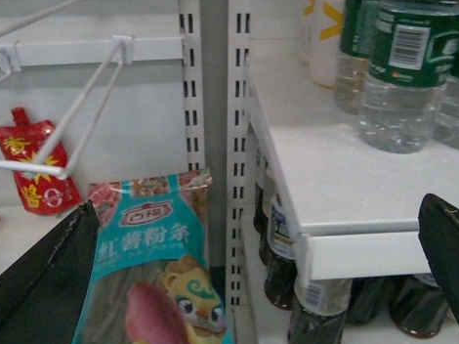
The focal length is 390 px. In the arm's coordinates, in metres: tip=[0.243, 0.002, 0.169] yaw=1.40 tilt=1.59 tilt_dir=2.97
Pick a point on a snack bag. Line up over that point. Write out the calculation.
Snack bag: pixel (148, 280)
Going straight down, the gripper lands: below the picture
Offset right in the picture: about -0.092 m
Offset up in the picture: about 0.237 m
Picture right, in the arm's axes = (cos(yaw), sin(yaw)) = (cos(1.40), sin(1.40)) = (0.170, 0.985)
Picture up, in the arm's axes = (-sin(yaw), cos(yaw)) = (-0.985, 0.170)
Move = offset right * picture right + offset up * picture up = -0.092 * (0.170, 0.985) + 0.237 * (-0.985, 0.170) = (-0.249, -0.050) m
Goal = tip + move = (0.243, 0.002) + (-0.249, -0.050) = (-0.006, -0.048) m
Length of the move = sqrt((-0.249)^2 + (-0.050)^2) = 0.254 m
Lined up to begin with (within 0.02 m)? 0.254 >= 0.02, so no
